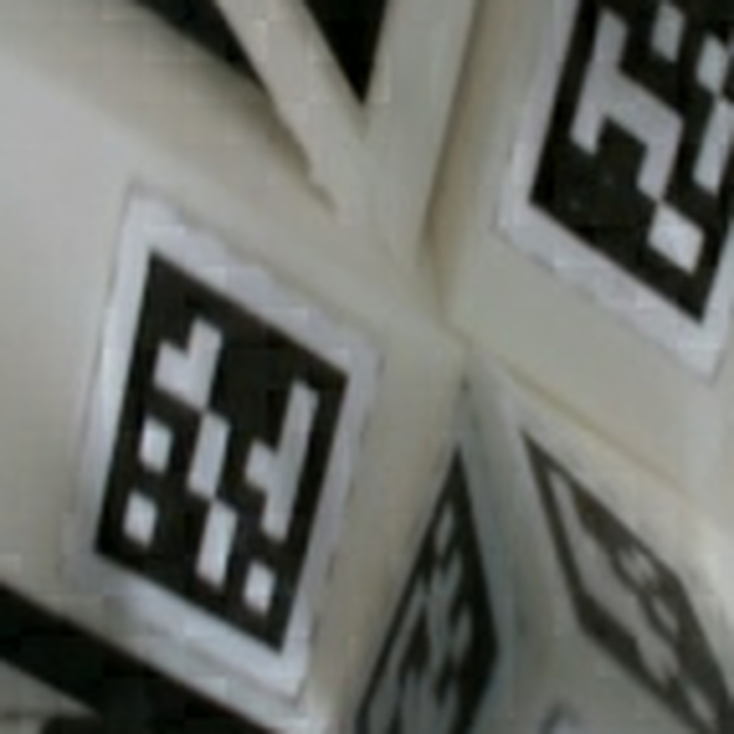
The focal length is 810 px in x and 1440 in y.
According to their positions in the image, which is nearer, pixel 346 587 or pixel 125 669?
pixel 346 587

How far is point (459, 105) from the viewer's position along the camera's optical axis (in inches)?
3.29

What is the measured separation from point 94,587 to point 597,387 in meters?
0.052

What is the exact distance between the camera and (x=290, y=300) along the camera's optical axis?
80 mm

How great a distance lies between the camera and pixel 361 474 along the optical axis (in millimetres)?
83

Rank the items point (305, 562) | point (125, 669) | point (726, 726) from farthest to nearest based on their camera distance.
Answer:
point (125, 669), point (305, 562), point (726, 726)

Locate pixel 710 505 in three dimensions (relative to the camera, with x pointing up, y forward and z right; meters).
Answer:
(-0.009, 0.087, 0.038)

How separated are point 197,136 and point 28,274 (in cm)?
1.7

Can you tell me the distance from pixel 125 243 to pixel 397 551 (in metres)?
0.031

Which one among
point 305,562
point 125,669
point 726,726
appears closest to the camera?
point 726,726

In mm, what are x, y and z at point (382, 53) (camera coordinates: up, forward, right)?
(18, 84, 2)

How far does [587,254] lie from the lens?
7.9cm

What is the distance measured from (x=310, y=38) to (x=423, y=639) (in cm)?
3.7

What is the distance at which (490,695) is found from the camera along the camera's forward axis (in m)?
0.058

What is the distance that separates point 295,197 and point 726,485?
0.055 m

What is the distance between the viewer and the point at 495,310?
0.080 m

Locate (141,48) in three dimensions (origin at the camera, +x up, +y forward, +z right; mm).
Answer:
(19, 90, -24)

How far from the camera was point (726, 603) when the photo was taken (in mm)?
87

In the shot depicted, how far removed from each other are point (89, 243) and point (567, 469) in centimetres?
4.6

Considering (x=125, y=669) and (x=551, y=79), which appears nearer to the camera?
(x=551, y=79)

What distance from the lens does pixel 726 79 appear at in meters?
0.075

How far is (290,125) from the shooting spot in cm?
8.5

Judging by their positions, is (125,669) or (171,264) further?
(125,669)
